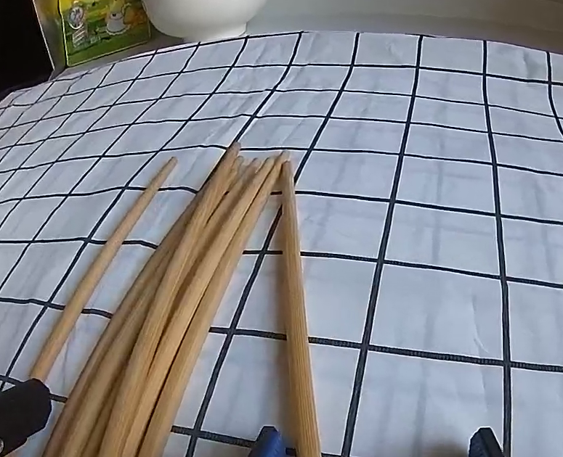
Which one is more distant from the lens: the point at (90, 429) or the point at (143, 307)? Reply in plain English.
The point at (143, 307) is further.

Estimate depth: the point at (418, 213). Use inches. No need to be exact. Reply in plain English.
Maybe 7 inches.

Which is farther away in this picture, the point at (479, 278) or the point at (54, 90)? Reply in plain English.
The point at (54, 90) sits farther back.

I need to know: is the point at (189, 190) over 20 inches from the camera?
no

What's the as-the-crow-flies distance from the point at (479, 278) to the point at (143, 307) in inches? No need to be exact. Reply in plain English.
They're about 5 inches apart.

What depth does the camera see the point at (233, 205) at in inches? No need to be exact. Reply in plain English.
Roughly 8 inches from the viewpoint.

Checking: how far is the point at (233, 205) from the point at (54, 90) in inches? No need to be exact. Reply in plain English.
It comes to 14 inches.

